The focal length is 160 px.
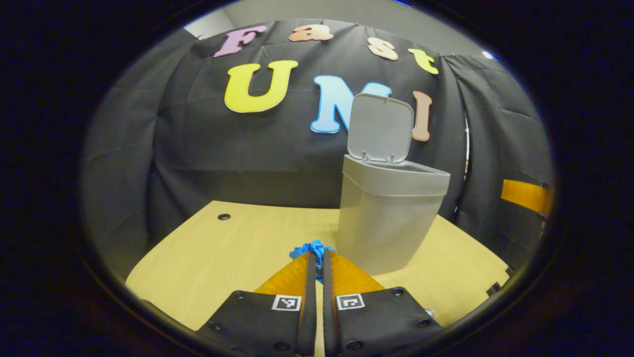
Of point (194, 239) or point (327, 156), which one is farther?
point (327, 156)

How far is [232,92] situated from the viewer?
0.537 meters

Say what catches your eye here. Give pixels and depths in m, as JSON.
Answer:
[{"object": "worktop", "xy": [238, 248], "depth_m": 0.382}, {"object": "garbage bin", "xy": [388, 218], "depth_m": 0.254}, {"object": "crumpled paper", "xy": [311, 248], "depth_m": 0.145}]

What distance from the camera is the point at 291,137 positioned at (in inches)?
24.85

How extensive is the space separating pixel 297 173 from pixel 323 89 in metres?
0.439

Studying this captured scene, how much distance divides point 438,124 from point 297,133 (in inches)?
31.12

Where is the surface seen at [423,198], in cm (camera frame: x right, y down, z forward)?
(20.1, 3.1, 24.9)

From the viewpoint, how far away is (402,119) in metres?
0.398

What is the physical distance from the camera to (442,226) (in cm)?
53.5

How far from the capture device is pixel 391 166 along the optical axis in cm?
43.1

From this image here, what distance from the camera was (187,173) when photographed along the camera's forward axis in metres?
0.642

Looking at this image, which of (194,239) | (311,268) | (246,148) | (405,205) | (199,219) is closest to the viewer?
(311,268)

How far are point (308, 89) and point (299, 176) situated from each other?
43.9 centimetres

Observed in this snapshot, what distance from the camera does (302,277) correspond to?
0.095 meters

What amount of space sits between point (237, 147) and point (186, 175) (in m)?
0.374

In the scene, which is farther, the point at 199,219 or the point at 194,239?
the point at 199,219

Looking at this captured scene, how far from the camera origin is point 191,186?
0.668 meters

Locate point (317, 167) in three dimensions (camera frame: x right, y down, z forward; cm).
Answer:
(0.4, -7.9, 68.1)
